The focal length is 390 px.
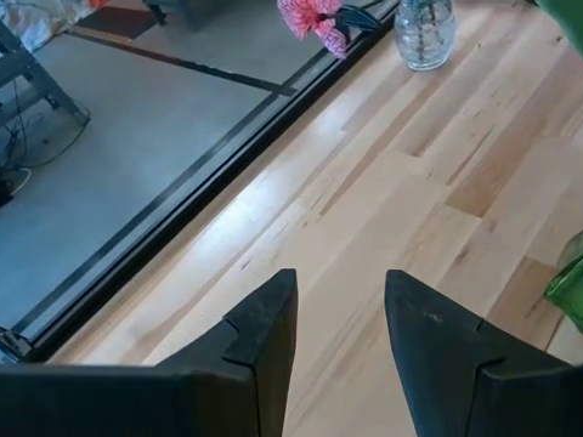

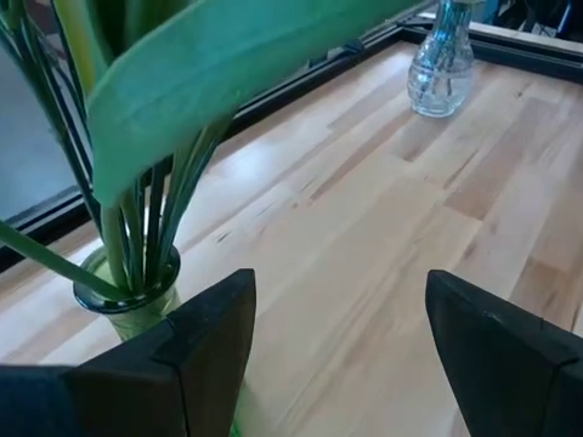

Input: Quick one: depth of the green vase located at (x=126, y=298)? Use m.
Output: Roughly 0.134 m.
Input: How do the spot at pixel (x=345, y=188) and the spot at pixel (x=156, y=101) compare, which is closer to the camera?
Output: The spot at pixel (x=156, y=101).
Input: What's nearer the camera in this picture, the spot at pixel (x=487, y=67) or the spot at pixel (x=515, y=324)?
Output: The spot at pixel (x=515, y=324).
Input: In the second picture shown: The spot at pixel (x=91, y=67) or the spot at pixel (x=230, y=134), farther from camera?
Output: The spot at pixel (x=230, y=134).
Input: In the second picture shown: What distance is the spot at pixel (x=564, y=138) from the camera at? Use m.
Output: Roughly 0.437 m.
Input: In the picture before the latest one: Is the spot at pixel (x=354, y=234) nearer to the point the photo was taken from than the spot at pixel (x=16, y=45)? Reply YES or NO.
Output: YES.
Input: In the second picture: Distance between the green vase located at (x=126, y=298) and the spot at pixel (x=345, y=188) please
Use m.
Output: Roughly 0.273 m.
